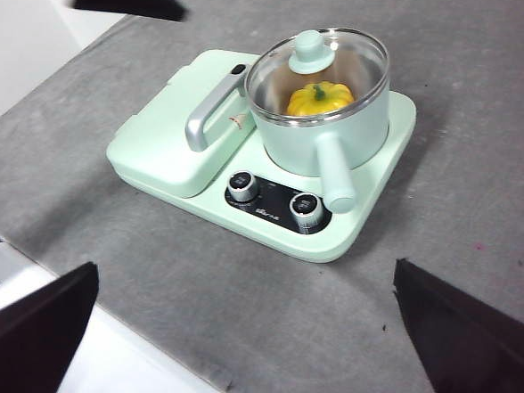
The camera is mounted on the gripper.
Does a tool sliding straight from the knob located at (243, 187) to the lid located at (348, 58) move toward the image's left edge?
No
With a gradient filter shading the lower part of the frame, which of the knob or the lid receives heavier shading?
The knob
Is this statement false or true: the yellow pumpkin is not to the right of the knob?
False
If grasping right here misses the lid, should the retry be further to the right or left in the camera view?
Right
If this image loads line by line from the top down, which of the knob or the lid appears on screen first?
The lid
